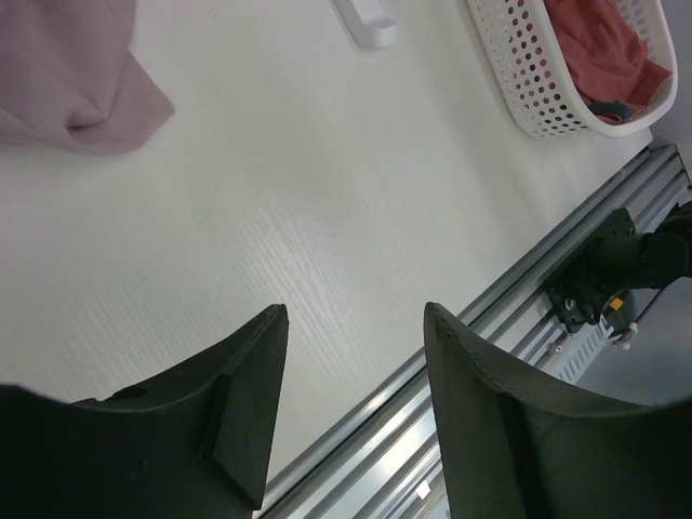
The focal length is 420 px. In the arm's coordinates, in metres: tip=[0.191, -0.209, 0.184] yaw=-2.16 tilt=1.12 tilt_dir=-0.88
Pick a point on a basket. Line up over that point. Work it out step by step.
Basket: pixel (517, 35)
Where the gripper would land: (234, 324)
Error right in the image: about 0.242 m
Error up in the image: about 0.275 m
Image right, in the arm's axes = (cos(yaw), sin(yaw)) = (cos(-2.16), sin(-2.16)) = (-0.556, -0.831)
Image up, in the arm's axes = (-sin(yaw), cos(yaw)) = (0.831, -0.556)
Move = error right * image right + error up * image up = 0.242 * (-0.556, -0.831) + 0.275 * (0.831, -0.556) = (0.094, -0.354) m
Goal = tip + move = (0.191, -0.209) + (0.094, -0.354) = (0.285, -0.563) m
Length of the move = sqrt(0.094^2 + (-0.354)^2) = 0.366 m
Lined up to begin with (within 0.02 m)? 0.366 >= 0.02, so no
